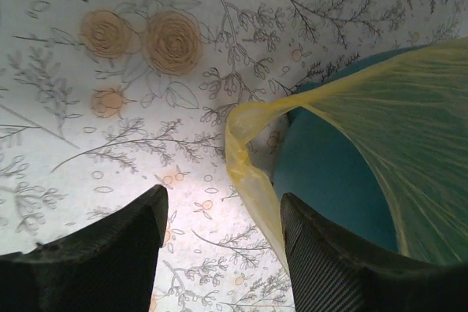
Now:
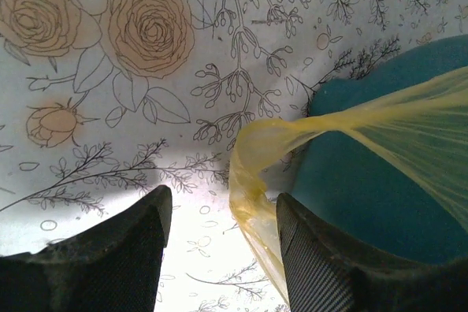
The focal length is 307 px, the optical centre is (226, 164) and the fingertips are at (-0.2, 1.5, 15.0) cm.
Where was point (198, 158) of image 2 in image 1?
[203, 136]
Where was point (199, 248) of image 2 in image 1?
[203, 210]
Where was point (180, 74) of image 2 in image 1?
[192, 74]
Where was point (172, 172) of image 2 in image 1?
[185, 144]
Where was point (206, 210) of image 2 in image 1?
[209, 178]
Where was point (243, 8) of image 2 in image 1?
[236, 30]
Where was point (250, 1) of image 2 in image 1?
[241, 26]
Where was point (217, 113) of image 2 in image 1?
[217, 103]
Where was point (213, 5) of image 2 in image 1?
[215, 28]
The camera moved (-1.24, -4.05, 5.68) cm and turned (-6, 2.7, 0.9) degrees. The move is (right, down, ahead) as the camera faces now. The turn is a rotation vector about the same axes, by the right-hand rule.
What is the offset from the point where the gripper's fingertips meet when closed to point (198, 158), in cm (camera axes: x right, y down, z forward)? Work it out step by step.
Match in image 1: (203, 136)
Lens distortion: small
Corrected for the turn = (203, 136) rotated by (6, -2.7, -0.9) degrees = (187, 103)
Disparity in y = 103 - 158 = -55 px
Pixels from centre = 103 - 164 = -61 px
Depth = (focal length × move down - pixels from centre × move ahead) / disparity = (307 × (-4.05) - (-61) × 5.68) / (-55) = (-1243.35 - (-346.48)) / (-55) = -896.87 / (-55) = 16.3 cm
Right of the camera = (x - centre x) × depth / focal length = (198 - 226) × 16.3 / 307 = -1.5 cm
Down from the camera = (y - centre y) × depth / focal length = (158 - 164) × 16.3 / 307 = -0.3 cm
Offset = (right, down, depth) - fingertips = (-1.5, -0.3, 16.3) - (-0.2, 1.5, 15.0) = (-1.3, -1.8, 1.3) cm
Between the fingers? no
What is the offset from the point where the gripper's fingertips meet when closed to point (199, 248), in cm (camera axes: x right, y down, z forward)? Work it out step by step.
Match in image 1: (203, 210)
Lens distortion: small
Corrected for the turn = (203, 210) rotated by (6, -2.7, -0.9) degrees = (189, 178)
Disparity in y = 178 - 248 = -70 px
Pixels from centre = 178 - 164 = 14 px
Depth = (focal length × move down - pixels from centre × move ahead) / disparity = (307 × (-4.05) - 14 × 5.68) / (-70) = (-1243.35 - 79.52) / (-70) = -1322.87 / (-70) = 18.9 cm
Right of the camera = (x - centre x) × depth / focal length = (199 - 226) × 18.9 / 307 = -1.7 cm
Down from the camera = (y - centre y) × depth / focal length = (248 - 164) × 18.9 / 307 = 5.2 cm
Offset = (right, down, depth) - fingertips = (-1.7, 5.2, 18.9) - (-0.2, 1.5, 15.0) = (-1.5, 3.7, 3.9) cm
Between the fingers? no
